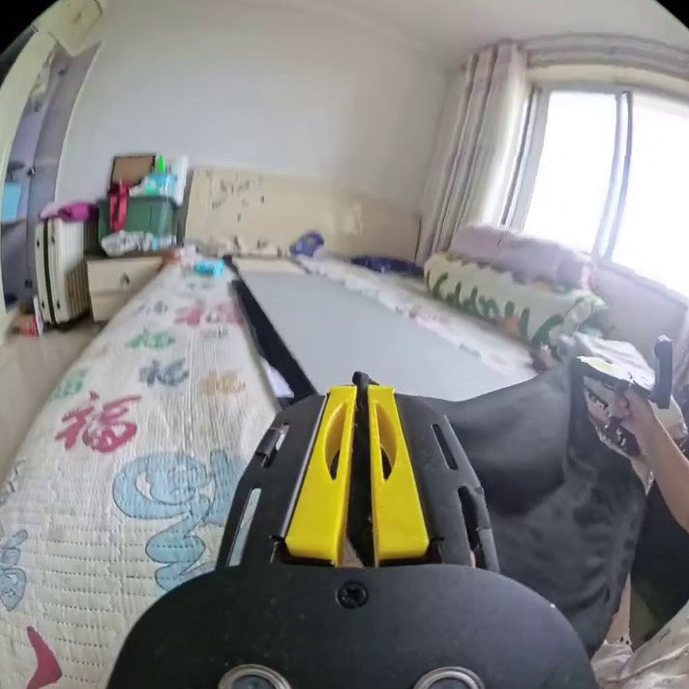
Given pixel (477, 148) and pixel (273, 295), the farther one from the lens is pixel (477, 148).
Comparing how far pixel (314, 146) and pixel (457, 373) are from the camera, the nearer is pixel (457, 373).
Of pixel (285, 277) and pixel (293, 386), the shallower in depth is pixel (293, 386).
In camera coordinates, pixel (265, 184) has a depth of 3.62m.
